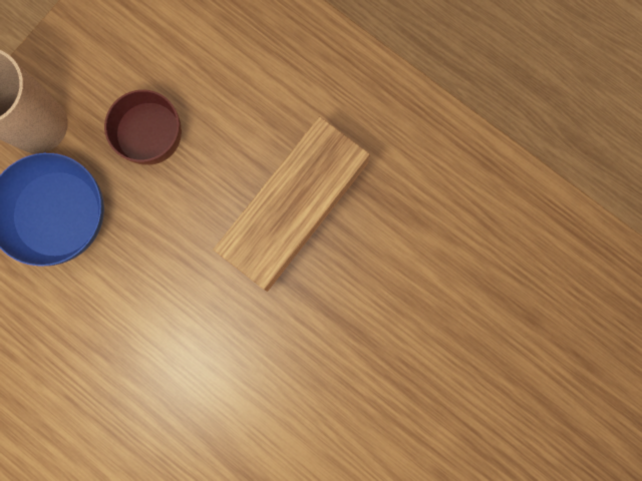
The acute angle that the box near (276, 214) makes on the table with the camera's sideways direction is 52°.
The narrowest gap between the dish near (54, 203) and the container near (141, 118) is 3 cm.
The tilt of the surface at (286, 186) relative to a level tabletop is 0°.
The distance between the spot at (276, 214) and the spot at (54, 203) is 23 cm.
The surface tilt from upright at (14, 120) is 2°.
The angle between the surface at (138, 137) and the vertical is 90°.
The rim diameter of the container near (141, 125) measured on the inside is 7 cm.
